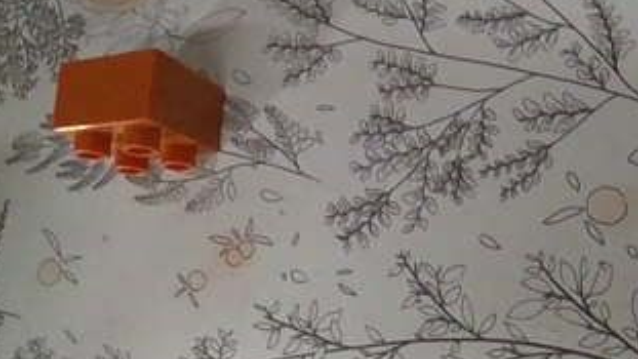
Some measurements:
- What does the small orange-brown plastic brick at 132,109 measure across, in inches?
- It measures about 1.7 in.
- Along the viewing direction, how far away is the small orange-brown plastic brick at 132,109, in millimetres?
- I'd estimate 198 mm.
